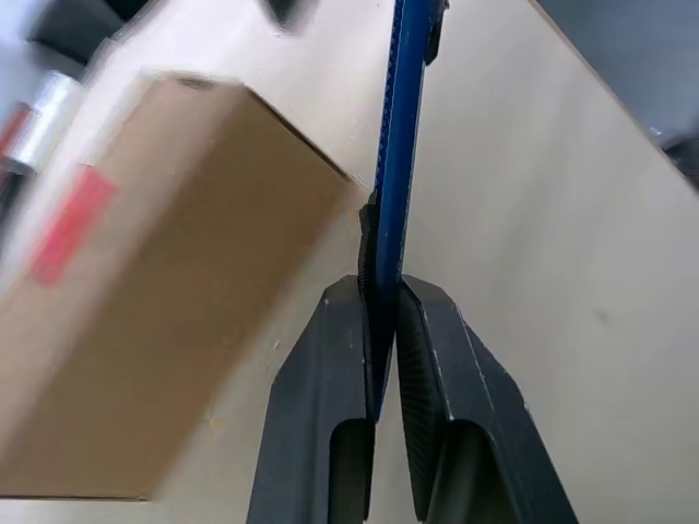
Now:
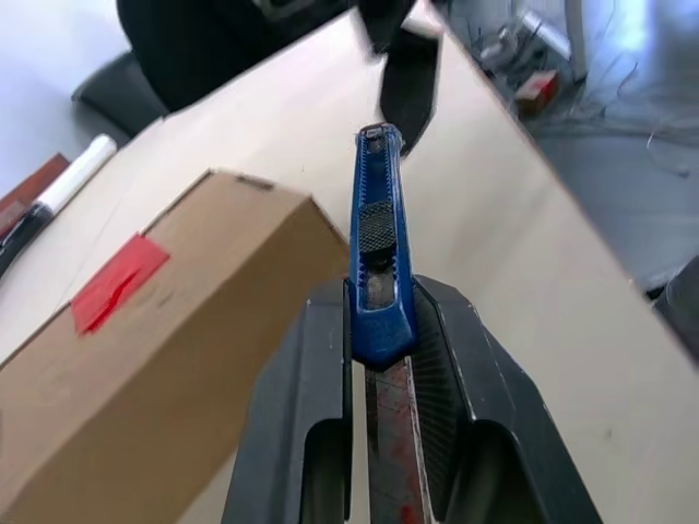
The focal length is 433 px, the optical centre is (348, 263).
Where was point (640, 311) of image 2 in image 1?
[642, 153]
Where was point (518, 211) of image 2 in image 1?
[494, 61]
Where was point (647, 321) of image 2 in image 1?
[651, 163]
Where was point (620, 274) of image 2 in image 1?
[618, 112]
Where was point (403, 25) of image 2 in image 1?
out of view
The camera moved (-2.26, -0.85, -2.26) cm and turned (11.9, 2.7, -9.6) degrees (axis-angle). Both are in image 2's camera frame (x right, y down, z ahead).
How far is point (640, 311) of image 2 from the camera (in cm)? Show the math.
Same point in image 1: (642, 153)
Lens distortion: small
Without the rotation = (642, 153) rotated by (-11.9, -2.7, 9.6) degrees = (614, 293)
Parallax in x = 614 - 640 = -26 px
Pixels from centre = 614 - 348 = 266 px
Depth = (focal length * move right - pixels from centre * move ahead) / parallax = (433 * (-2.26) - 266 * (-2.26)) / (-26) = (-978.58 - (-601.16)) / (-26) = -377.42 / (-26) = 14.5 cm
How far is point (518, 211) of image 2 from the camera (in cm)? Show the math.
Same point in image 1: (494, 61)
Lens distortion: small
Without the rotation = (494, 61) rotated by (-11.9, -2.7, 9.6) degrees = (485, 187)
Parallax in x = 485 - 518 = -33 px
Pixels from centre = 485 - 348 = 137 px
Depth = (focal length * move right - pixels from centre * move ahead) / parallax = (433 * (-2.26) - 137 * (-2.26)) / (-33) = (-978.58 - (-309.62)) / (-33) = -668.96 / (-33) = 20.3 cm
